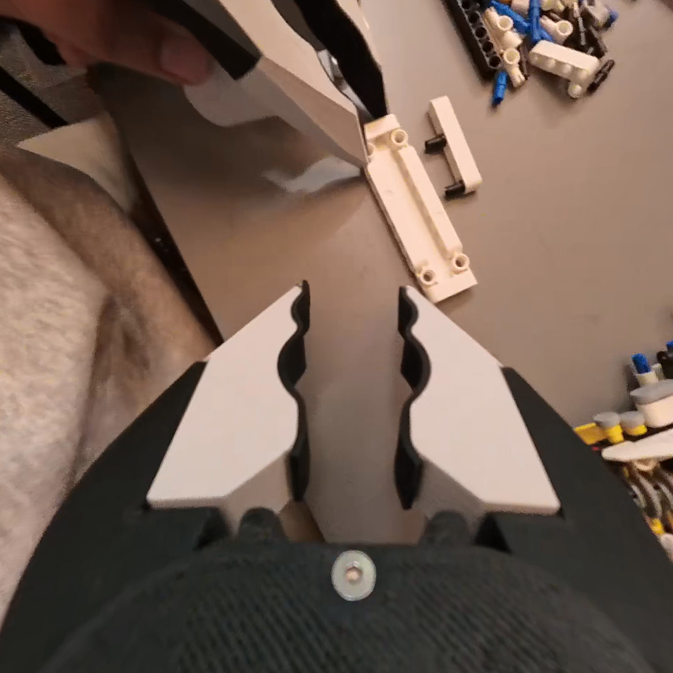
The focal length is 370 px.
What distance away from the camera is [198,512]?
0.210 ft

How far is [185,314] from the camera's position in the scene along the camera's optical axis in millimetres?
180

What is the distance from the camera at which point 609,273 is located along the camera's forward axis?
167 millimetres

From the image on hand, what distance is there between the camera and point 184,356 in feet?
0.591

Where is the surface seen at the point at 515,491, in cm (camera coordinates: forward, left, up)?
(6.4, -3.1, -2.7)

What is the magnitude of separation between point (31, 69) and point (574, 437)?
0.892 meters

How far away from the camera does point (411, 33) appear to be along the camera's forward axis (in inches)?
6.86

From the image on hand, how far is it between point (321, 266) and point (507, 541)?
0.438 feet

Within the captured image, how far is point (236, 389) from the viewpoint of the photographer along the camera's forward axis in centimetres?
8.7

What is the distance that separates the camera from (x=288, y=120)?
135 mm

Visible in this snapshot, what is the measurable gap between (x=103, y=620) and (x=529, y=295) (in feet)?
0.580

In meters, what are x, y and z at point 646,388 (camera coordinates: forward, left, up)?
(0.127, -0.112, -0.018)

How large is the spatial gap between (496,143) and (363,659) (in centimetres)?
19.8

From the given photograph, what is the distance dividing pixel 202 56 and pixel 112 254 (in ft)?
0.303

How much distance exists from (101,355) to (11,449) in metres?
0.045

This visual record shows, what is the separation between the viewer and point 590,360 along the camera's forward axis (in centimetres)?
16.5

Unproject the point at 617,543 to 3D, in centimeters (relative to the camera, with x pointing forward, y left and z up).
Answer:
(5.6, -4.4, -3.2)

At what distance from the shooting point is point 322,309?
0.554ft
